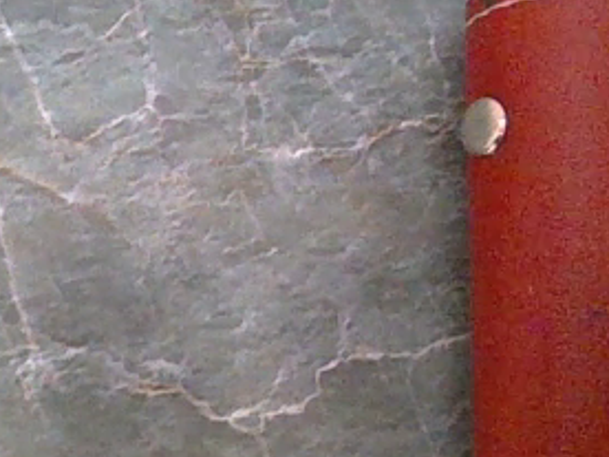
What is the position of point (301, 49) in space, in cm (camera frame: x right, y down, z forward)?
(-0.1, -2.2, 11.0)

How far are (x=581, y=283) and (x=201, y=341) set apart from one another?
1.68 inches

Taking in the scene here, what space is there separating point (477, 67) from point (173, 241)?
1.59 inches

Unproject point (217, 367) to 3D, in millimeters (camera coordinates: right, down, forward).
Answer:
(-10, 16, 102)

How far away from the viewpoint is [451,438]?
0.108 m

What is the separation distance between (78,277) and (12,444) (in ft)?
0.068

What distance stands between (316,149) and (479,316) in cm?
2.8

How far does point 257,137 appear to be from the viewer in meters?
0.107

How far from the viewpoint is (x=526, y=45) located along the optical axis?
0.102m

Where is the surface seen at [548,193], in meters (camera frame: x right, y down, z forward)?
(0.026, -0.004, 0.101)

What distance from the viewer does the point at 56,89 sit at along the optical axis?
0.102m

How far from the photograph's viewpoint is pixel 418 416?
107 mm

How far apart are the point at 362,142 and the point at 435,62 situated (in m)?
0.014

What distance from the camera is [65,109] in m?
0.102

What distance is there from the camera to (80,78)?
0.338 feet

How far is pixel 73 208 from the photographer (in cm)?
10.1

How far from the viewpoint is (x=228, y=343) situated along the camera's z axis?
103 millimetres
